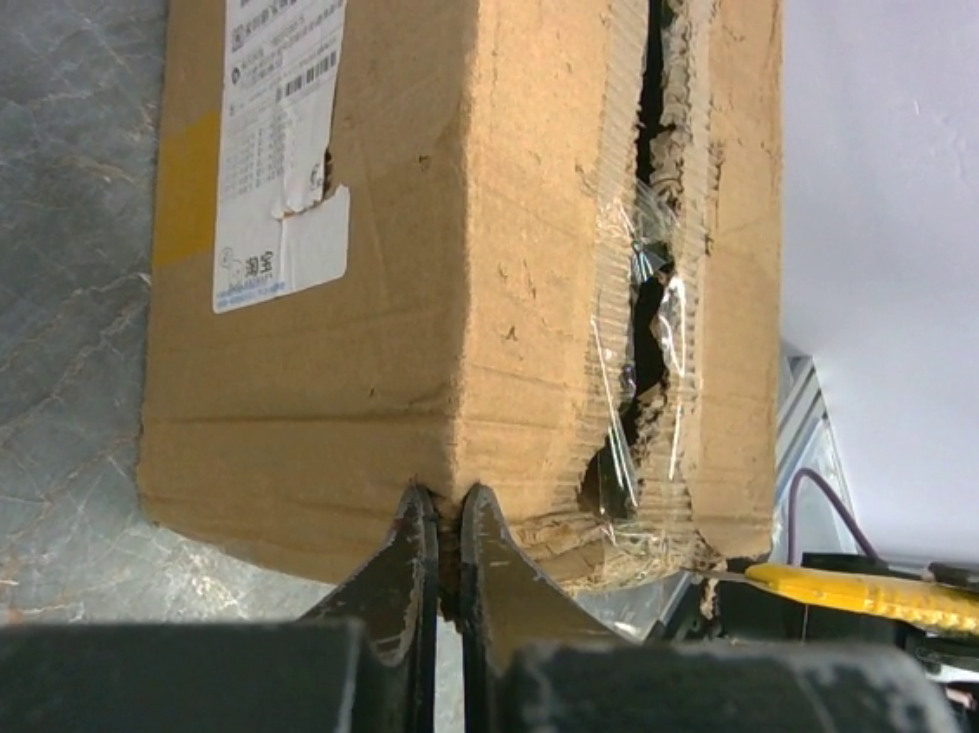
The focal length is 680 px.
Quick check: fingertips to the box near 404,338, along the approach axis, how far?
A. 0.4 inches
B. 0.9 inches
B.
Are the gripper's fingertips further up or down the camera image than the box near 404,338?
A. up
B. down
B.
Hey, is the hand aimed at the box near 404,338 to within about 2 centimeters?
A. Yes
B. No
B.
